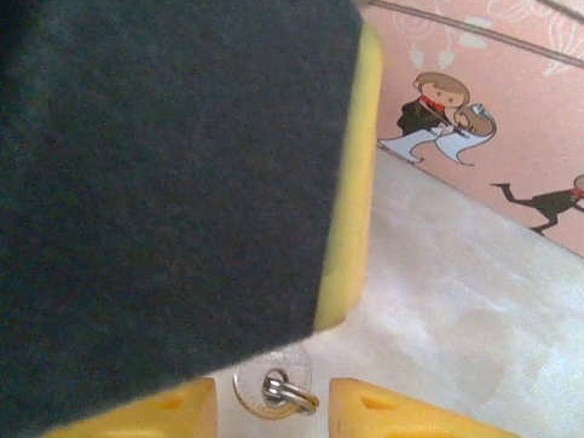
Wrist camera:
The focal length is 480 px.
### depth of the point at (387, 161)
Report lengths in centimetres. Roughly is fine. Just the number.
16

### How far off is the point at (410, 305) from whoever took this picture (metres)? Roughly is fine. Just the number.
0.14

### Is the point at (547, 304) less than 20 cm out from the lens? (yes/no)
yes

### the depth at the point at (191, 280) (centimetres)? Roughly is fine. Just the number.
4

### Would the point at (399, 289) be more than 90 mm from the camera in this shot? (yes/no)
yes

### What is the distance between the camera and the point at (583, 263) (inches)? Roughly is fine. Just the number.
6

